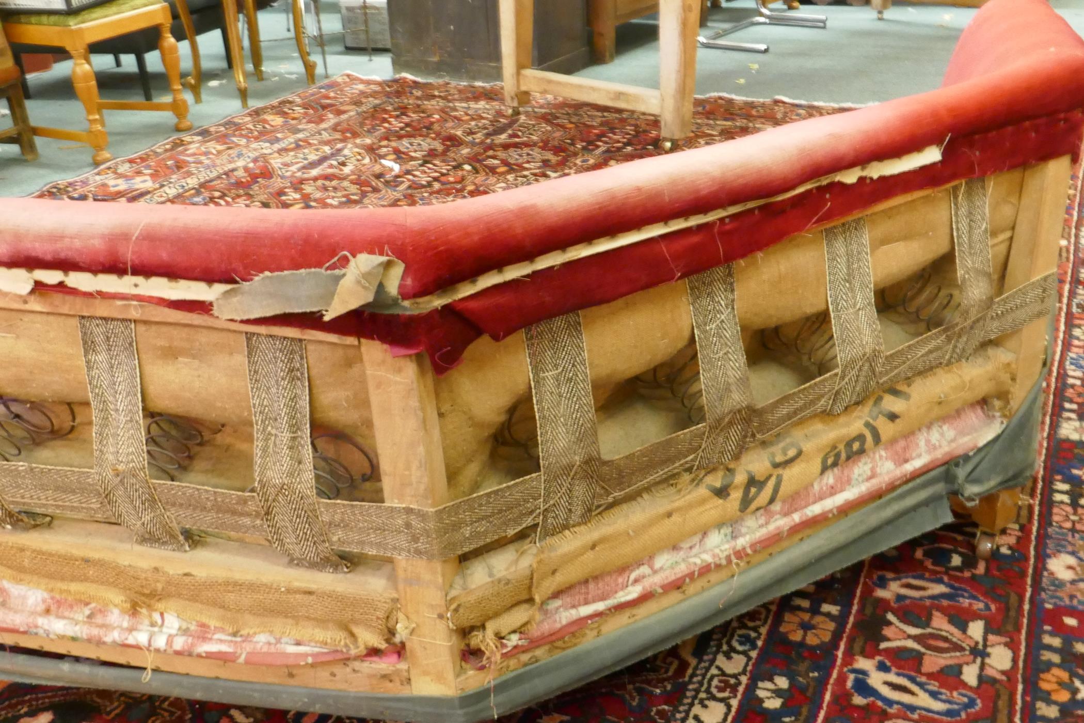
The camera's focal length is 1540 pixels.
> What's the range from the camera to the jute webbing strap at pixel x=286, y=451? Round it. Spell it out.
one hundred eighty-four centimetres
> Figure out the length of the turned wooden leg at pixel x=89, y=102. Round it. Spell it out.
thirty-two centimetres
